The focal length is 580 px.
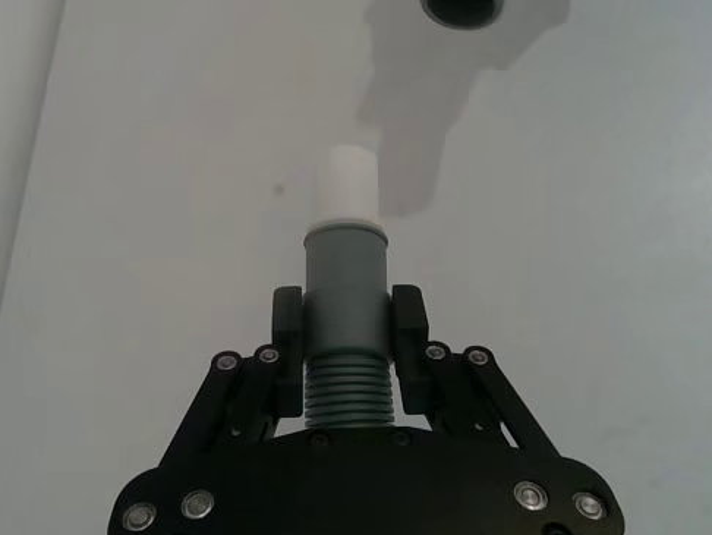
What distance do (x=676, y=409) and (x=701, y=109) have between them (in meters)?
0.124

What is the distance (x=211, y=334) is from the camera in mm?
226

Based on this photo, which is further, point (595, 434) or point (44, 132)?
point (44, 132)

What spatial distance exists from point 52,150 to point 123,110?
41mm

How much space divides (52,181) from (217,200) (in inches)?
3.53

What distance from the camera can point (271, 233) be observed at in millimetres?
241

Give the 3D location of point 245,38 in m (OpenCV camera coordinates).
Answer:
(-0.058, -0.120, 0.294)

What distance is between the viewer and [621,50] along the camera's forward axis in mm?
253

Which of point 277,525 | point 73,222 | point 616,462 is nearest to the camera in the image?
point 277,525

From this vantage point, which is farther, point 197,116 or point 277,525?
point 197,116

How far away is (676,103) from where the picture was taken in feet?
0.784

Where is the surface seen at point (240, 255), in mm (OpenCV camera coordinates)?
(-48, -5, 239)

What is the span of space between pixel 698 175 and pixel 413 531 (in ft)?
0.644

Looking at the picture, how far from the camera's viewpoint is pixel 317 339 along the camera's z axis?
14.6 centimetres

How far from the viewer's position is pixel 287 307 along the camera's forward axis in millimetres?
149

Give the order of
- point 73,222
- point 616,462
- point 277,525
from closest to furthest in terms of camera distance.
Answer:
point 277,525
point 616,462
point 73,222

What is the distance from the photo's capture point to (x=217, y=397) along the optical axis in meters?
0.131

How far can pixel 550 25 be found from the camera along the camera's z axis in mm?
265

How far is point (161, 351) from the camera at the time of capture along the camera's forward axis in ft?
0.743

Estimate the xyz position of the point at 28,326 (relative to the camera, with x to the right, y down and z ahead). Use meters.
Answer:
(-0.140, 0.025, 0.240)

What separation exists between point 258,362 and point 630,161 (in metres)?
0.173

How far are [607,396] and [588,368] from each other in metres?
0.010
